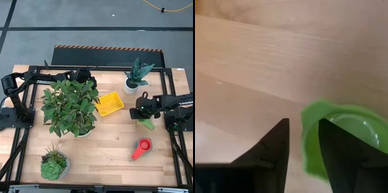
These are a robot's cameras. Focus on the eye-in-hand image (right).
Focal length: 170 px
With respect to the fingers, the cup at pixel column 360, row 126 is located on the right.
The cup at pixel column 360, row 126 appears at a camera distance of 0.110 m.
